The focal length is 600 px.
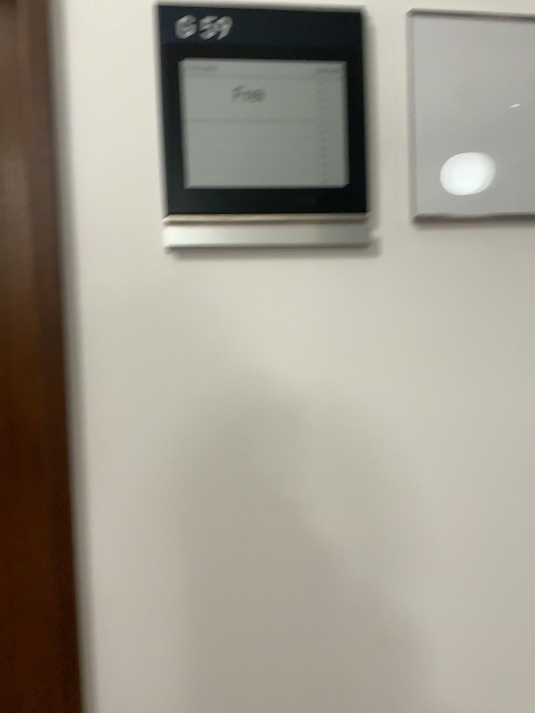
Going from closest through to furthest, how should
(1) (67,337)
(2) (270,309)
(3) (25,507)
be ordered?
(1) (67,337) → (2) (270,309) → (3) (25,507)

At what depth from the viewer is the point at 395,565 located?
2.14 feet

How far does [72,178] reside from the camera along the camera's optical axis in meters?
0.58

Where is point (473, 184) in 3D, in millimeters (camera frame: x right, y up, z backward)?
(221, 176, -635)

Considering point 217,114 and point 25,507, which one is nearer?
point 217,114

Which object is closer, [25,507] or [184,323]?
[184,323]

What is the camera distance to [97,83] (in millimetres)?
584

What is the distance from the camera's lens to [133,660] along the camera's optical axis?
0.62 metres

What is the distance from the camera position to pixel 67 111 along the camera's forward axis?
1.89 feet

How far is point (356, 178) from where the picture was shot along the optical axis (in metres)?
0.62

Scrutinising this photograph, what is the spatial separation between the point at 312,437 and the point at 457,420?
0.53ft

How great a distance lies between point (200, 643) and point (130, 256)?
1.34 feet

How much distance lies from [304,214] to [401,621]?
1.49ft

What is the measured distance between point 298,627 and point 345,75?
579 millimetres

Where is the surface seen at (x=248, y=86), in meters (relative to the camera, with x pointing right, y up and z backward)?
(-0.02, 0.26, -0.59)

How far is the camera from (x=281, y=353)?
0.62 m

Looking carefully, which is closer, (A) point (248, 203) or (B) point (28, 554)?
(A) point (248, 203)

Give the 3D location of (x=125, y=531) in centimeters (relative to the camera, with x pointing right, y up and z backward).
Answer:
(-14, -19, -61)

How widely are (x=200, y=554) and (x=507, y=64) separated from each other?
2.01 feet

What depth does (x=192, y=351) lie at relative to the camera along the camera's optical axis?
0.61 meters

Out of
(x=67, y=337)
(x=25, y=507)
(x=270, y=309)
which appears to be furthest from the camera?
(x=25, y=507)

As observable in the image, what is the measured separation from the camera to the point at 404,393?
25.3 inches

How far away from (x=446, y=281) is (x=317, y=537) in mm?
308
